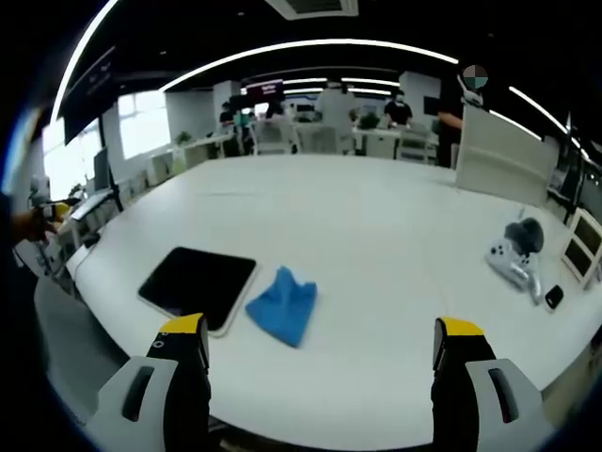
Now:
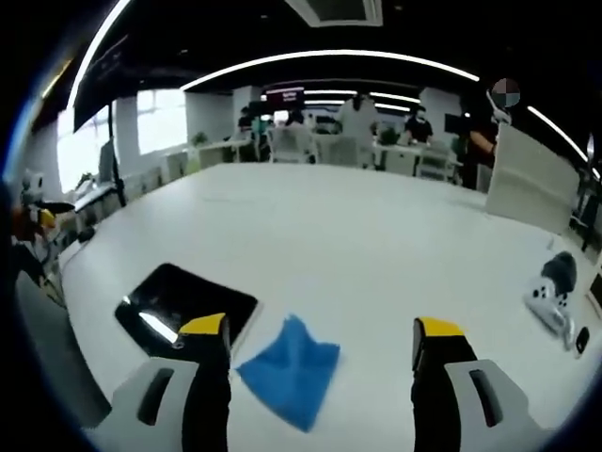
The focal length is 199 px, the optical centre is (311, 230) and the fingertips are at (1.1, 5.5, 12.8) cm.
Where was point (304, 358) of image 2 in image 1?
[292, 296]
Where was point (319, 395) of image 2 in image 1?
[303, 321]
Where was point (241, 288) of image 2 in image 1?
[242, 255]
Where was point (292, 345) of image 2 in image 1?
[283, 287]
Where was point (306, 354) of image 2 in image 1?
[293, 293]
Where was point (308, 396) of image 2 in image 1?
[296, 323]
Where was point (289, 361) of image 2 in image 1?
[281, 298]
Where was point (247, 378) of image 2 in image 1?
[251, 311]
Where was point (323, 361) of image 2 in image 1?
[305, 295]
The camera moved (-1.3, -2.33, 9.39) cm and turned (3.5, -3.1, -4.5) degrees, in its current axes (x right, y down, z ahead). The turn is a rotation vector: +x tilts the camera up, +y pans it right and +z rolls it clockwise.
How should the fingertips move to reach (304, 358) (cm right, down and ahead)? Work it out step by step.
Same point in image 1: (292, 296)
Lens distortion: too large to triangulate
Depth by eye: about 16.9 cm
Right of the camera: about -0.8 cm
Down from the camera: about 12.8 cm
Offset = (right, down, depth) - fingertips = (-0.8, 12.8, 16.9) - (1.1, 5.5, 12.8) = (-1.9, 7.3, 4.1) cm
Between the fingers? no
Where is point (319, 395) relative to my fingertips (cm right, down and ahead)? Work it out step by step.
Same point in image 1: (303, 321)
Lens distortion: too large to triangulate
Depth by eye: about 13.6 cm
Right of the camera: about 0.7 cm
Down from the camera: about 15.2 cm
Offset = (right, down, depth) - fingertips = (0.7, 15.2, 13.6) - (1.1, 5.5, 12.8) = (-0.4, 9.7, 0.8) cm
Between the fingers? no
